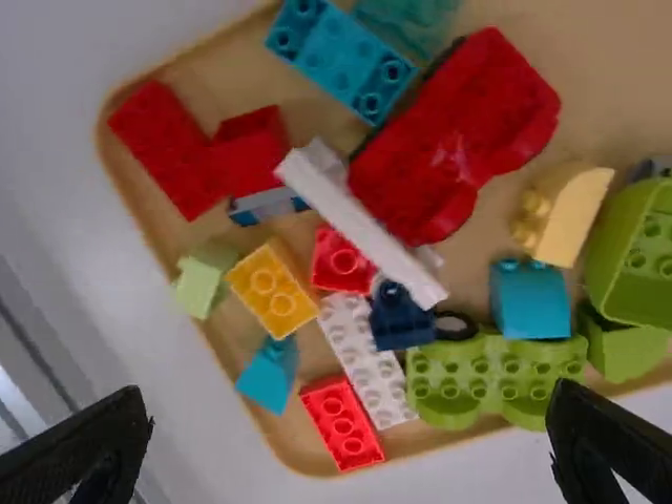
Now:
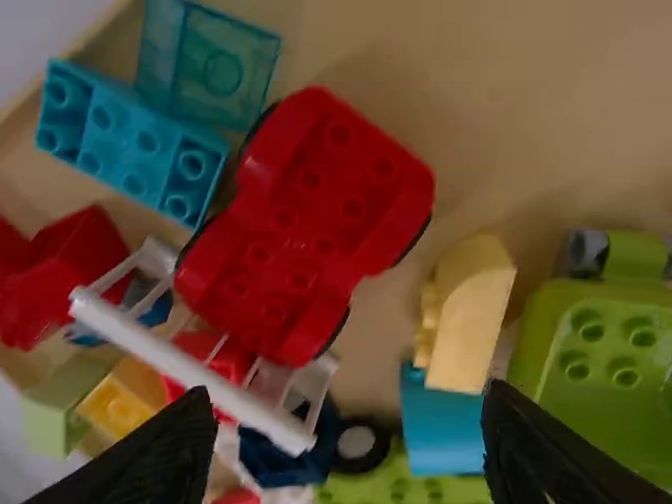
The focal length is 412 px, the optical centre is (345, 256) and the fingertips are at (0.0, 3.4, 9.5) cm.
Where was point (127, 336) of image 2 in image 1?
[322, 189]
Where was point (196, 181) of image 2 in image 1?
[393, 83]
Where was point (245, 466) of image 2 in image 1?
[370, 330]
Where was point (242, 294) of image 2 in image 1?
[403, 180]
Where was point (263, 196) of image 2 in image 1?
[445, 100]
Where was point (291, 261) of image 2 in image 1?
[447, 157]
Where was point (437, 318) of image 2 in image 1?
[550, 206]
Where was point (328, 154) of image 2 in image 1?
[497, 75]
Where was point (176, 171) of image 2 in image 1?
[378, 75]
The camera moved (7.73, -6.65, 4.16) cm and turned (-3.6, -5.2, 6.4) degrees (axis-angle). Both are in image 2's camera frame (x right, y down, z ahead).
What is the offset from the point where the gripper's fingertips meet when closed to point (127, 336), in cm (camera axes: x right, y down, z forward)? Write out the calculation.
In image 1: (322, 189)
Lens distortion: small
Corrected for the turn = (322, 189) rotated by (3.6, 5.2, -6.4) degrees = (350, 163)
Shift in x = 350 − 127 = 223 px
Pixels from centre = 350 − 345 = 5 px
Depth = (focal length × move right − pixels from centre × move ahead) / shift = (412 × 7.73 − 5 × 4.16) / 223 = (3184.76 − 20.8) / 223 = 3163.96 / 223 = 14.2 cm
Right of the camera = (x − centre x) × depth / focal length = (127 − 345) × 14.2 / 412 = -7.5 cm
Down from the camera = (y − centre y) × depth / focal length = (336 − 256) × 14.2 / 412 = 2.8 cm
From the fingertips = (right, down, depth) − fingertips = (-7.5, 2.8, 14.2) − (0.0, 3.4, 9.5) = (-7.5, -0.6, 4.7) cm
Would the fingertips close on that exact spot? no
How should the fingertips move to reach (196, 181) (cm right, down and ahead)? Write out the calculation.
In image 1: (393, 83)
Lens distortion: small
Corrected for the turn = (393, 83) rotated by (3.6, 5.2, -6.4) degrees = (411, 43)
Shift in x = 411 − 196 = 215 px
Pixels from centre = 411 − 345 = 66 px
Depth = (focal length × move right − pixels from centre × move ahead) / shift = (412 × 7.73 − 66 × 4.16) / 215 = (3184.76 − 274.56) / 215 = 2910.2 / 215 = 13.5 cm
Right of the camera = (x − centre x) × depth / focal length = (196 − 345) × 13.5 / 412 = -4.9 cm
Down from the camera = (y − centre y) × depth / focal length = (181 − 256) × 13.5 / 412 = -2.5 cm
From the fingertips = (right, down, depth) − fingertips = (-4.9, -2.5, 13.5) − (0.0, 3.4, 9.5) = (-4.9, -5.9, 4.0) cm
Would the fingertips close on that exact spot? no
